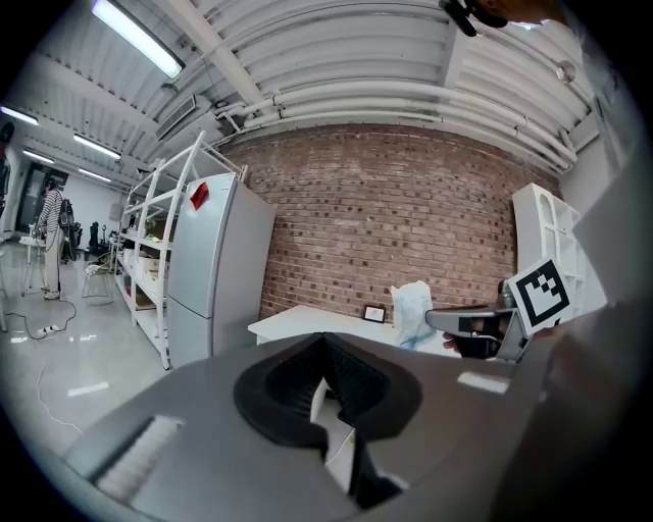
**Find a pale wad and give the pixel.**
(414,312)

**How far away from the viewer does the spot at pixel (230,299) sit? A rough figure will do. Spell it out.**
Eight hundred eighty-one millimetres

